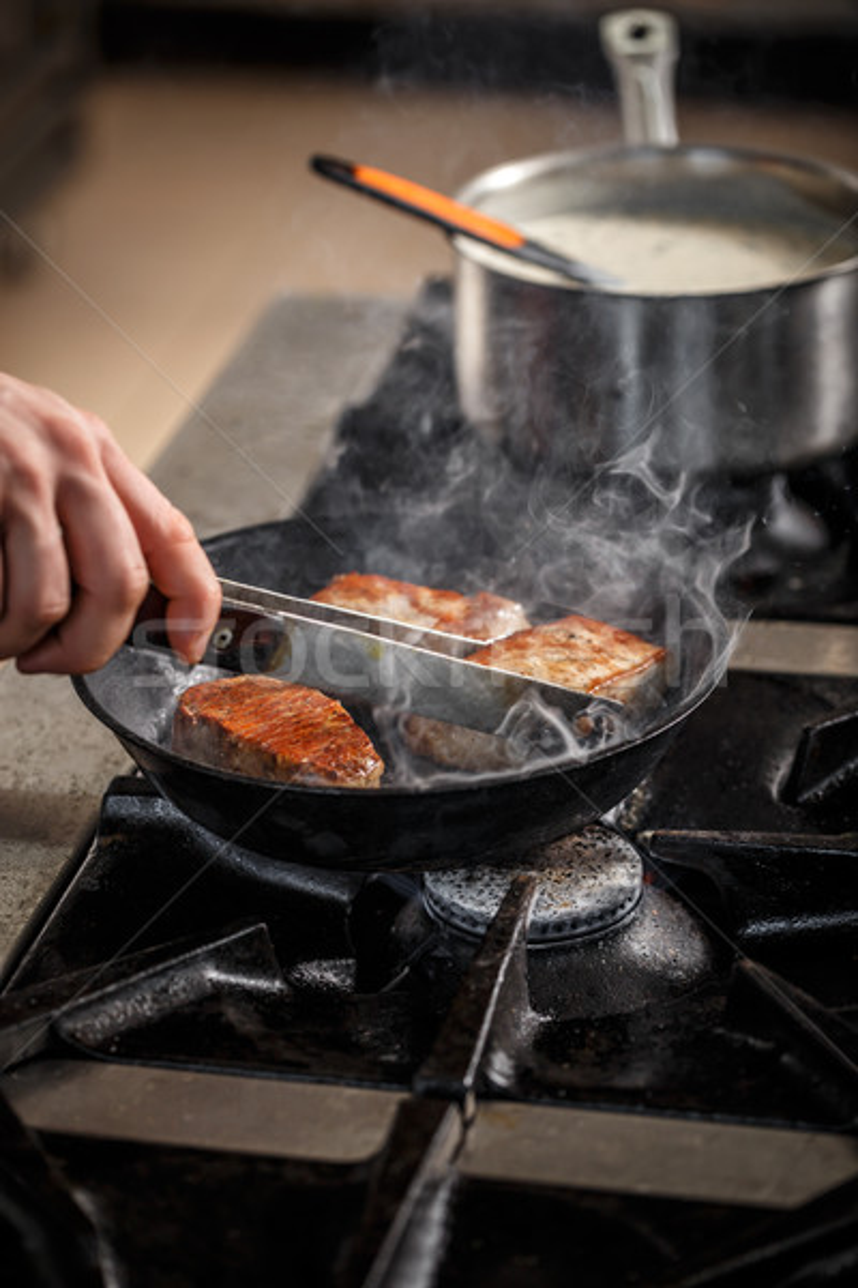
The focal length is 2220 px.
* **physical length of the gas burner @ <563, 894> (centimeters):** 9
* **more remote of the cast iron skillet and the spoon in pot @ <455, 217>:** spoon in pot
